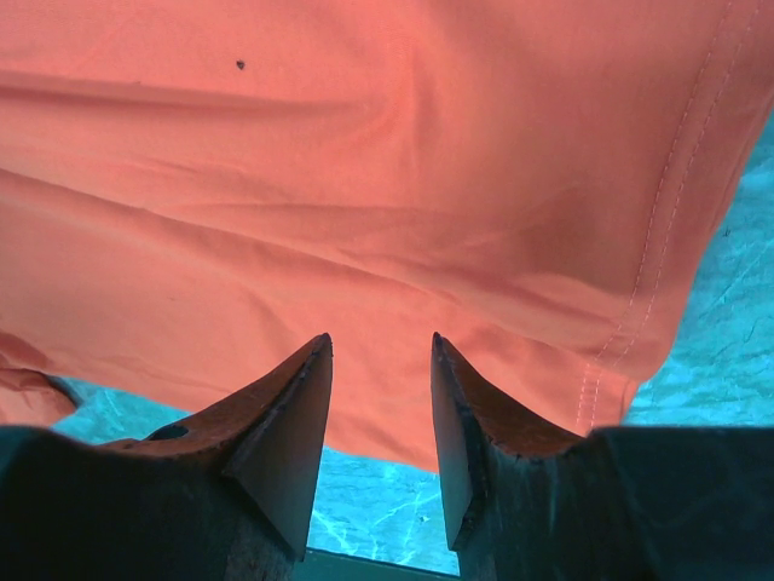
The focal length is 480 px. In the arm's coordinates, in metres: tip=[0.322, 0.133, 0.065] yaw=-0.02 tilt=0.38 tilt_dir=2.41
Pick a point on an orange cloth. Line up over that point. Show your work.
Orange cloth: pixel (503, 176)
Going straight down, the gripper lands at: (422, 261)
Offset right in the picture ≈ 0.027 m
Offset up in the picture ≈ 0.039 m
Picture right, in the arm's axes = (cos(yaw), sin(yaw)) = (cos(-0.02), sin(-0.02)) = (1.000, -0.020)
Picture up, in the arm's axes = (-sin(yaw), cos(yaw)) = (0.020, 1.000)
Move = offset right × picture right + offset up × picture up = 0.027 × (1.000, -0.020) + 0.039 × (0.020, 1.000) = (0.028, 0.038) m
Goal = tip + move = (0.322, 0.133) + (0.028, 0.038) = (0.350, 0.171) m
Distance to move = √(0.028² + 0.038²) = 0.047 m
Lined up already (within 0.02 m)? 0.047 ≥ 0.02, so no
